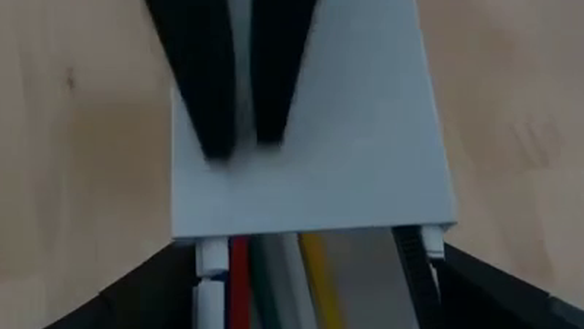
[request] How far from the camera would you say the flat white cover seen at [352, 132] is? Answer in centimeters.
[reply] ~9.7 cm
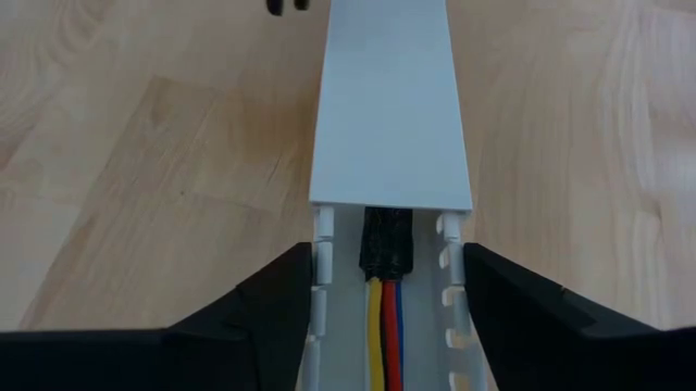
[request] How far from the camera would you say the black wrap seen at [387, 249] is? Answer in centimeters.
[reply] ~12.6 cm
